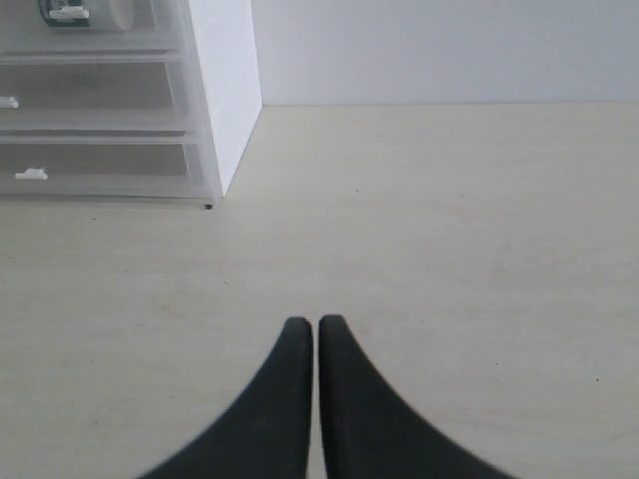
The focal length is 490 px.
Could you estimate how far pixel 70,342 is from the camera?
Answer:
0.353 meters
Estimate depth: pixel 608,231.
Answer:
0.436 meters
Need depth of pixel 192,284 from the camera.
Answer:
0.398 meters
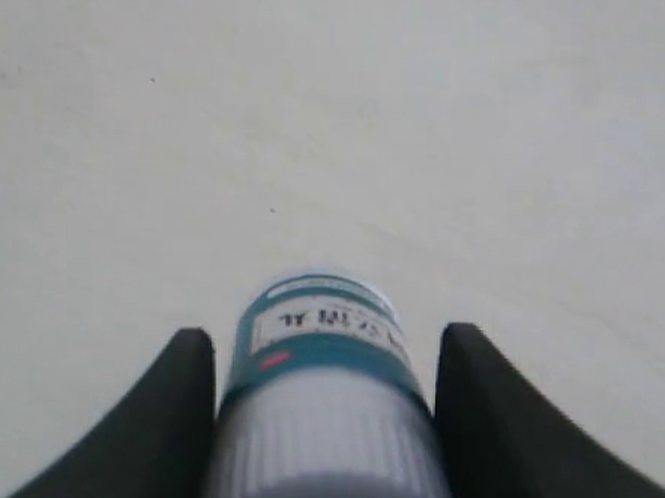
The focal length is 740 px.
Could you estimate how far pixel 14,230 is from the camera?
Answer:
0.249 meters
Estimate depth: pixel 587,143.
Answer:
0.244 meters
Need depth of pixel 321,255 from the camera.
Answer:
0.255 meters
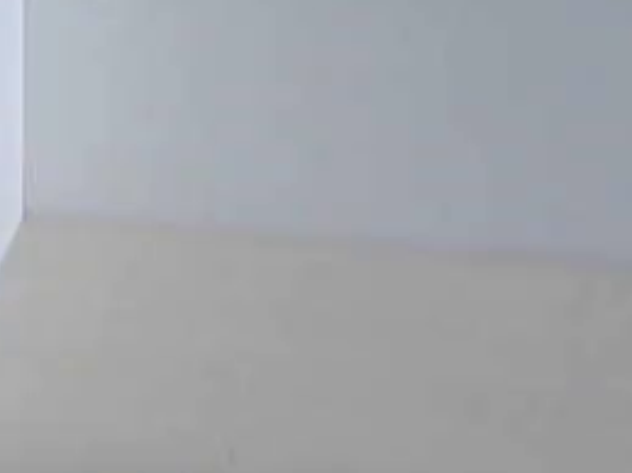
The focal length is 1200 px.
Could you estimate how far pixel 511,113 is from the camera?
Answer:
0.684 meters
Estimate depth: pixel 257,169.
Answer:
0.695 meters
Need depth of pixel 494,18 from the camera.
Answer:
0.661 meters
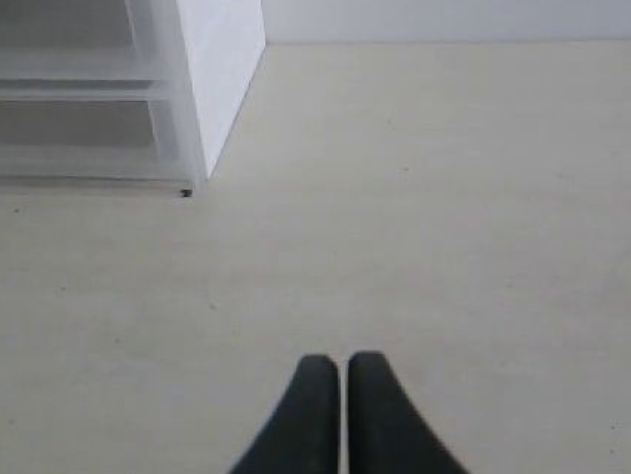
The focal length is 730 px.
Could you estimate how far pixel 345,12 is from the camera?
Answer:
0.656 meters
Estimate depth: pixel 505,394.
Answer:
0.341 meters
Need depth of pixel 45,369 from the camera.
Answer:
0.374 meters
